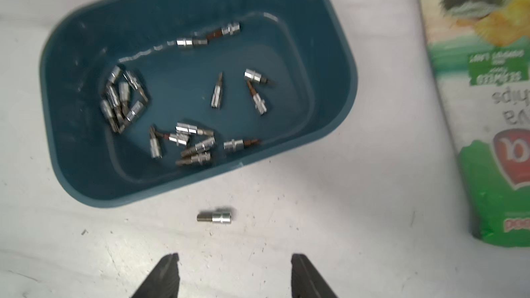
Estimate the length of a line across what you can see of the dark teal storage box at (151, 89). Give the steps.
Actual size ≈ 25.1 cm
Edges: (46, 126), (339, 24)
Size in the image = √((339 − 46)² + (126 − 24)²) = 310 px
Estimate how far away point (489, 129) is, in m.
0.209
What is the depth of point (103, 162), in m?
0.227
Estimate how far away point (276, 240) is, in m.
0.217
